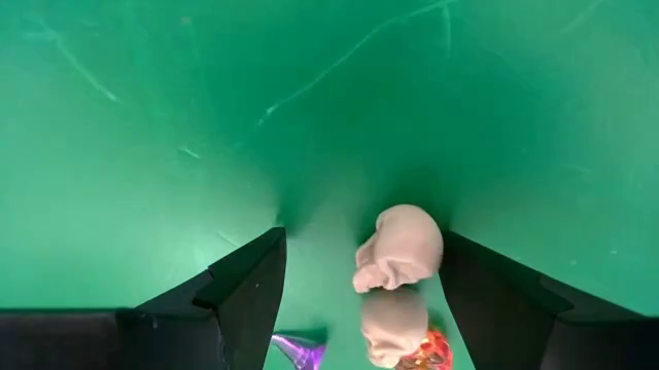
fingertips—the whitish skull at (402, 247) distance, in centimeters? It's 2.2 centimeters.
